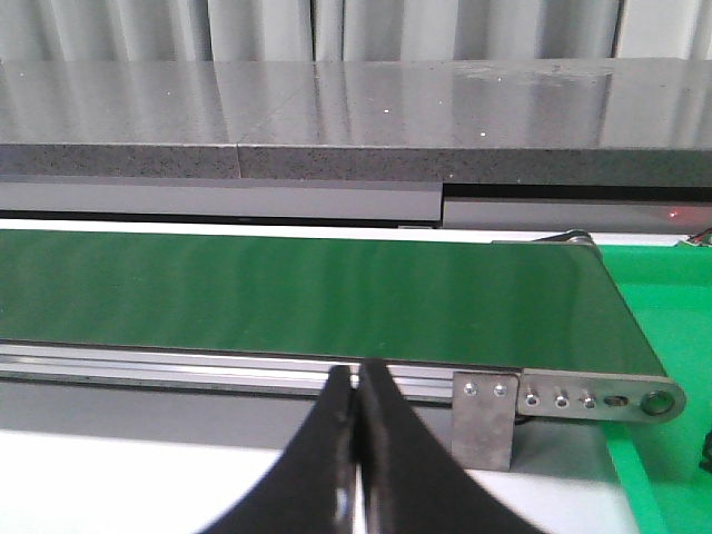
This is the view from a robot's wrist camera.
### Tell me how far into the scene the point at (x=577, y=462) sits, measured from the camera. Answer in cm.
31.6 cm.

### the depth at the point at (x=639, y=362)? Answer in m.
0.286 m.

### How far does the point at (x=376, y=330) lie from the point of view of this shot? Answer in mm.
321 mm.

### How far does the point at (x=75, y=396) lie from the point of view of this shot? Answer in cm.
38.3 cm.

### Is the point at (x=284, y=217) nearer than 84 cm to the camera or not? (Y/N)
Y.

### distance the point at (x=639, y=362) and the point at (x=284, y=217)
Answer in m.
0.423 m.

